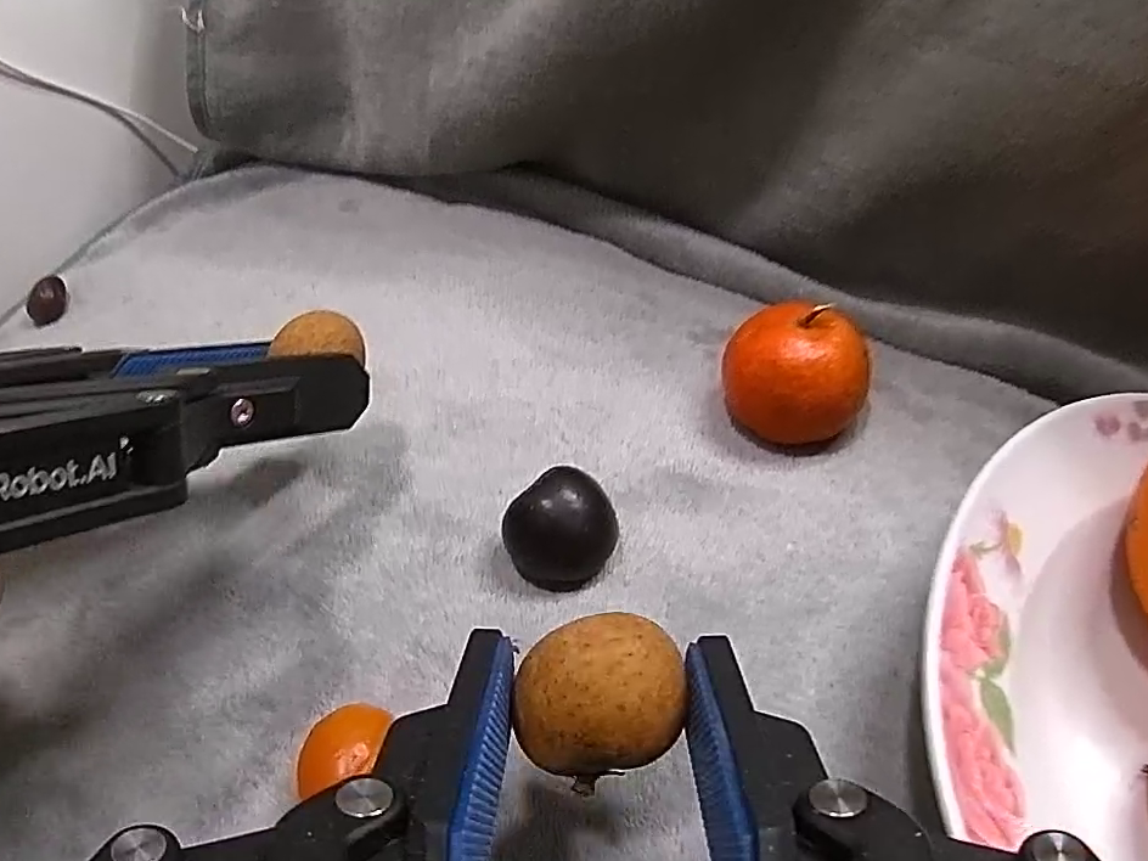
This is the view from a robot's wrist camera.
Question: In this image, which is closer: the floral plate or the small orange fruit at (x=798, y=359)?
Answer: floral plate

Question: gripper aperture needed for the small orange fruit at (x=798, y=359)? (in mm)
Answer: 40

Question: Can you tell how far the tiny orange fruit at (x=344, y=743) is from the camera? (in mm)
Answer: 135

